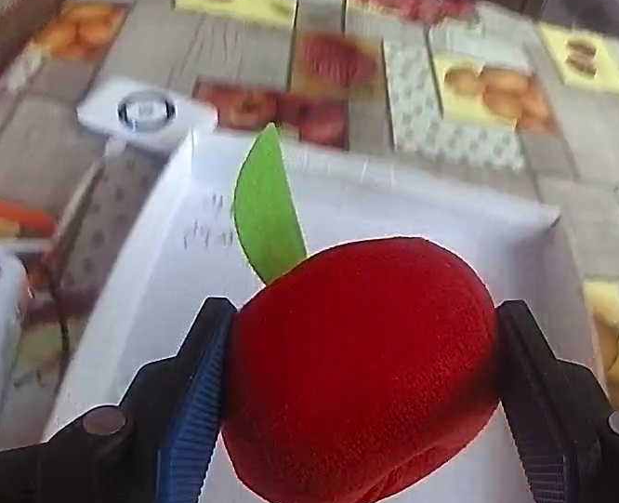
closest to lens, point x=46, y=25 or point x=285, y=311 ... point x=285, y=311
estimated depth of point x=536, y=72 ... 54.3 cm
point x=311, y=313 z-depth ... 10.3 cm
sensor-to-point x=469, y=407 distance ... 9.8 cm
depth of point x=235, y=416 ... 10.1 cm
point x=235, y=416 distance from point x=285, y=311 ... 2.2 cm
